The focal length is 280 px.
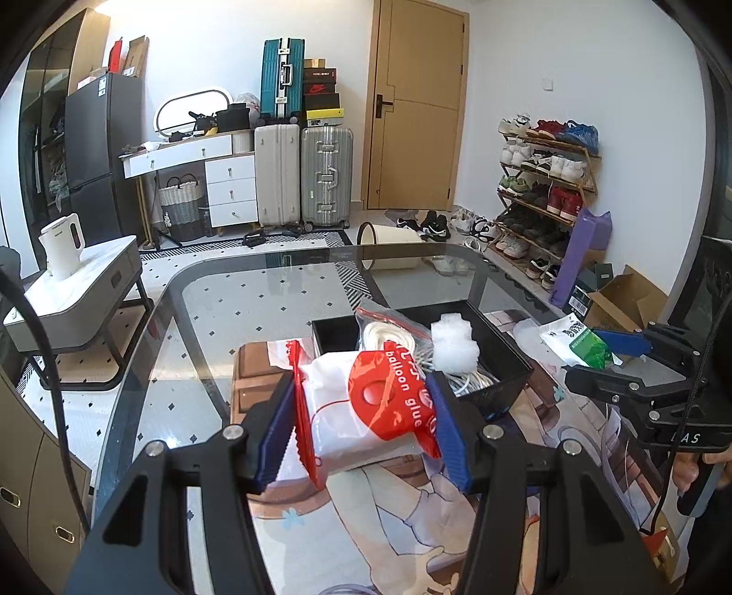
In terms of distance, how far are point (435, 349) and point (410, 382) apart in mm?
124

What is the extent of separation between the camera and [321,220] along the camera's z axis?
1.888 m

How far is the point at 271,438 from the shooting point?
76 millimetres

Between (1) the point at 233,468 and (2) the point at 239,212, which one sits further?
(2) the point at 239,212

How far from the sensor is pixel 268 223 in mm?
1815

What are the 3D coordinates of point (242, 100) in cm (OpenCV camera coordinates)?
(-87.3, -146.1, 147.6)

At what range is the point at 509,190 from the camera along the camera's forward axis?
155.0 centimetres

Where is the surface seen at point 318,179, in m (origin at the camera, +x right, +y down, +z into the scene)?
(-0.309, -0.826, 1.717)

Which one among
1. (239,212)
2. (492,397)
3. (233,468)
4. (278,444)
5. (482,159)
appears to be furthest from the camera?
(482,159)

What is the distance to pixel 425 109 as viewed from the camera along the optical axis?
2010mm

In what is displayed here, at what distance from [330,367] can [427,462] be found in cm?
16.9

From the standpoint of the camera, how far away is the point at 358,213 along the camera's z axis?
7.691ft

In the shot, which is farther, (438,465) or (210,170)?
(210,170)

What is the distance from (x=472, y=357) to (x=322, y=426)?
160 millimetres

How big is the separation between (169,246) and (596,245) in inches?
106.81

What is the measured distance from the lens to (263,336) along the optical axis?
34.8cm

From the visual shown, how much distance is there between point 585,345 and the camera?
0.149 metres
